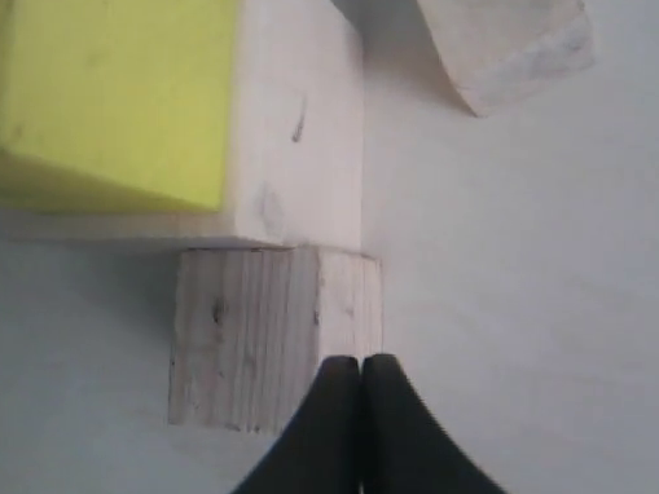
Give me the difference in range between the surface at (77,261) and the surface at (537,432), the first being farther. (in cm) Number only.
8.7
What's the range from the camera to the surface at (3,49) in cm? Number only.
10.6
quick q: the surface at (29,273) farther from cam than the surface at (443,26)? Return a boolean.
True
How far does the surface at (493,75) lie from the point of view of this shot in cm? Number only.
17.8
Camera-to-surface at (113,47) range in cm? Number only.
12.4
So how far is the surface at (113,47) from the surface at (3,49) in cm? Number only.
2.3
